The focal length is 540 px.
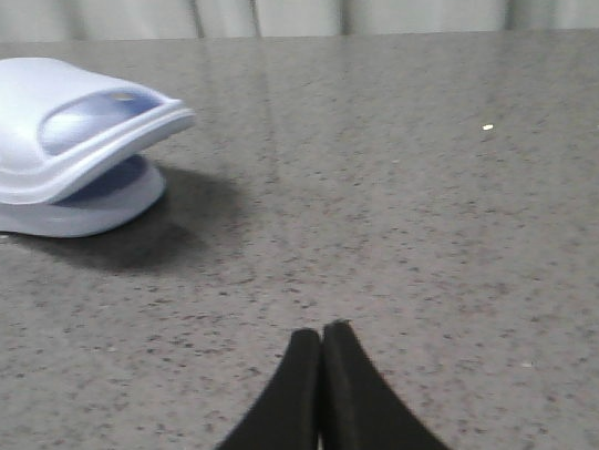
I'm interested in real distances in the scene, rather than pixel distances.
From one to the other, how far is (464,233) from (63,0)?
2.000ft

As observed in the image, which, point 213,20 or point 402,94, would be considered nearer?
point 402,94

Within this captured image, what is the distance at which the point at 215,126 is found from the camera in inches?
17.38

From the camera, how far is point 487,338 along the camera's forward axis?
0.231 metres

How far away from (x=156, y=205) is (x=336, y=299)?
15.2 cm

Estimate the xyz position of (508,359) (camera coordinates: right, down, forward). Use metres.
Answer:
(0.086, 0.055, 0.221)

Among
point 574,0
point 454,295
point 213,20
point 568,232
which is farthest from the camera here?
point 213,20

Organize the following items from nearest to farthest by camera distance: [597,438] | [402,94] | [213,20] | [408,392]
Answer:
1. [597,438]
2. [408,392]
3. [402,94]
4. [213,20]

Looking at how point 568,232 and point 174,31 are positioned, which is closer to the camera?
point 568,232

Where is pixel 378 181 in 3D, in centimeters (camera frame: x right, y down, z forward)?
(5.0, -2.8, 34.4)

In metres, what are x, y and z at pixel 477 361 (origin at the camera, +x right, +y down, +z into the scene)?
(0.074, 0.057, 0.223)

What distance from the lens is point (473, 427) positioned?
20.0cm

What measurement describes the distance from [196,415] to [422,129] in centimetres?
25.9

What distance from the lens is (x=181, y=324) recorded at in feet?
0.869

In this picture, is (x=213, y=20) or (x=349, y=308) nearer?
(x=349, y=308)

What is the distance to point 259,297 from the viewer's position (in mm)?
272

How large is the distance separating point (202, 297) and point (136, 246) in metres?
0.068

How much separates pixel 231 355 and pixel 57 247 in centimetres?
15.1

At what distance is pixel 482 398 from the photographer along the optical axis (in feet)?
0.685

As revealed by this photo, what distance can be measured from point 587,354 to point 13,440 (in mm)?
234

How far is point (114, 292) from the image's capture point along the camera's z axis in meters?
0.291

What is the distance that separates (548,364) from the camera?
0.711 ft

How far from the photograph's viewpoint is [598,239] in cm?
27.1
